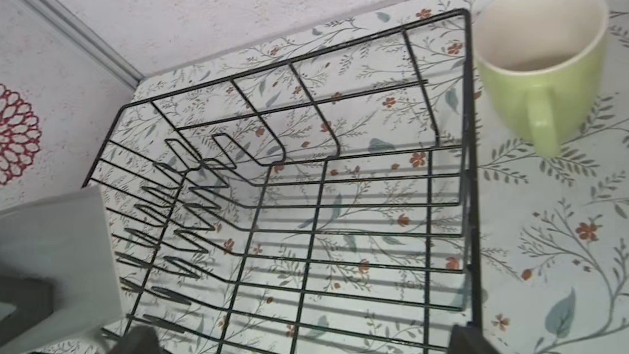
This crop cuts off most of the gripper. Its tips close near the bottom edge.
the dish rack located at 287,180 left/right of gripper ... left
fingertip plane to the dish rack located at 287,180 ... 31.8 cm
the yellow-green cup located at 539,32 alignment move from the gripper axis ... right 18.4 cm and up 2.2 cm
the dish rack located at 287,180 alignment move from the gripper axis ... left 2.2 cm and down 15.8 cm
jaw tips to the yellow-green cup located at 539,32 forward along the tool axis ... 24.0 cm
